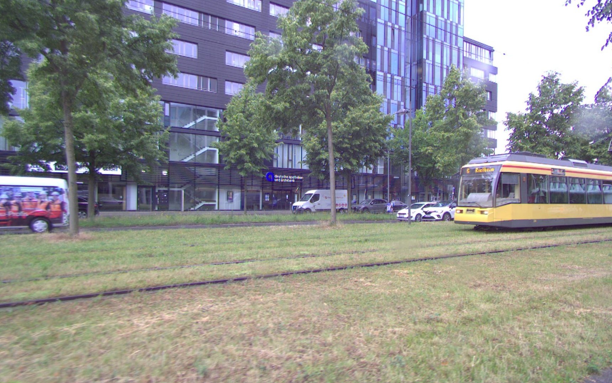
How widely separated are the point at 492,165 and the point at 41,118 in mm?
22309

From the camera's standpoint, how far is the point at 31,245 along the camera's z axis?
30.0 feet

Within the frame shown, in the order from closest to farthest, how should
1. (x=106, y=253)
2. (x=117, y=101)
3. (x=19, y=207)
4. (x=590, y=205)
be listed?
(x=106, y=253)
(x=19, y=207)
(x=590, y=205)
(x=117, y=101)

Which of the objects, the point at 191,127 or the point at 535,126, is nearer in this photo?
the point at 535,126

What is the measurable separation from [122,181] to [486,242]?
36.3 metres

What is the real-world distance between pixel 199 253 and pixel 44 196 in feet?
36.7

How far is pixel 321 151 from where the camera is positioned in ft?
90.1

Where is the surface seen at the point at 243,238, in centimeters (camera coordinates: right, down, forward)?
(-185, 135, 1051)

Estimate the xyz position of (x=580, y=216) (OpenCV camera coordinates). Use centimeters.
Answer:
(1384, 120, 1755)

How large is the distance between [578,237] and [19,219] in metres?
21.1

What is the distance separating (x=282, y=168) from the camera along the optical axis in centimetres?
4250

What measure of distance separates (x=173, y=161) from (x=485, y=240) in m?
32.6

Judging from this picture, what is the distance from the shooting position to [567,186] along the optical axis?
16908 mm

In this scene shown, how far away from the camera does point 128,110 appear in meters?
20.2

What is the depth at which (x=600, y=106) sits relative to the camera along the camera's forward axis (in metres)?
30.3

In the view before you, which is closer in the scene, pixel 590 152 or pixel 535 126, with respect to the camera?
pixel 535 126

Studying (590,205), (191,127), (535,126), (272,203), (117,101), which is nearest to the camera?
(590,205)

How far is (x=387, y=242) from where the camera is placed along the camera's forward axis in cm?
1009

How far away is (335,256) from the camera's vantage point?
303 inches

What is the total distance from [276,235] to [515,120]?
22.8m

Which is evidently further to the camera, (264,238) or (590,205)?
(590,205)

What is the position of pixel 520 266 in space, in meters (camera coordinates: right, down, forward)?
(4.41, 1.47, 7.15)

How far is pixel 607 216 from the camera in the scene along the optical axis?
19.1 meters
